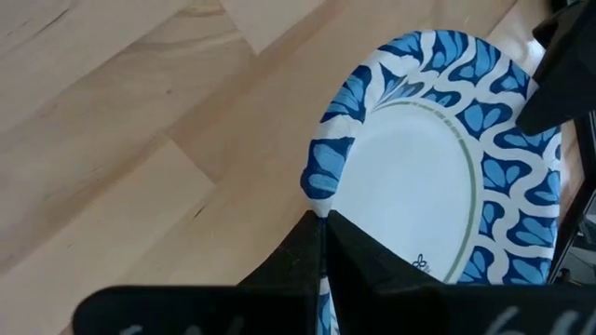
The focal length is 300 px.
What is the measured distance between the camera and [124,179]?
17.0 cm

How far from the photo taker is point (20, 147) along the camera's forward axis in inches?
5.73

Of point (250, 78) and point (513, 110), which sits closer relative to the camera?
point (513, 110)

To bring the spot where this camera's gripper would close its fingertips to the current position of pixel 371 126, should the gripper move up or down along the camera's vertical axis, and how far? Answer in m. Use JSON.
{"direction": "up", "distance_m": 0.038}

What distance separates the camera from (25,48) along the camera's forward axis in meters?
0.142

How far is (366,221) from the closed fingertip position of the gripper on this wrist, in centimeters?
4.8

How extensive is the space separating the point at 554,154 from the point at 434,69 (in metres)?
0.091

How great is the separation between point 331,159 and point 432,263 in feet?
0.381

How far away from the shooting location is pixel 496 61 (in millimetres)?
146

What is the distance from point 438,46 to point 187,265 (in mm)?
186

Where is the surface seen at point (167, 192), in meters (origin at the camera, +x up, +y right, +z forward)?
(-0.014, -0.078, 0.183)

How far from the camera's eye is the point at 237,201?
20.8cm

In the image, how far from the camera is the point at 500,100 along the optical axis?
15.7 cm

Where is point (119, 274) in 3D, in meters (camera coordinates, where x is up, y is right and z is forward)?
(-0.061, -0.103, 0.175)

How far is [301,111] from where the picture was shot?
0.740ft

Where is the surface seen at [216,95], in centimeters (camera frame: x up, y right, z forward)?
(4.7, -5.0, 19.1)

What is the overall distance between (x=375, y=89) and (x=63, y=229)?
0.170m

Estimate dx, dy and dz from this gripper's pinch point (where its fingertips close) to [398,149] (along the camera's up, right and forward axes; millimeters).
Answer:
(29, 40, 42)

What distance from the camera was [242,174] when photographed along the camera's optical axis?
0.208 metres

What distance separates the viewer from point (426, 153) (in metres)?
0.160

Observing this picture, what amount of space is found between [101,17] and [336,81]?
0.517ft

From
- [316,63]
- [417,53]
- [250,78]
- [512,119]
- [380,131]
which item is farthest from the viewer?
[316,63]

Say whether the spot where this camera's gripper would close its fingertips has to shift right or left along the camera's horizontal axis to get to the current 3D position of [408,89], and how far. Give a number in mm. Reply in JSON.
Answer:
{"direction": "right", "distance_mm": 40}

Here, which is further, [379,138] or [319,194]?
[379,138]

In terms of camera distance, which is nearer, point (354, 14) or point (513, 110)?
point (513, 110)

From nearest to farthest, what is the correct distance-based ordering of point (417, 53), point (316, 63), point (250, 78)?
point (417, 53) < point (250, 78) < point (316, 63)

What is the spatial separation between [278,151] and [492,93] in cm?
13.3
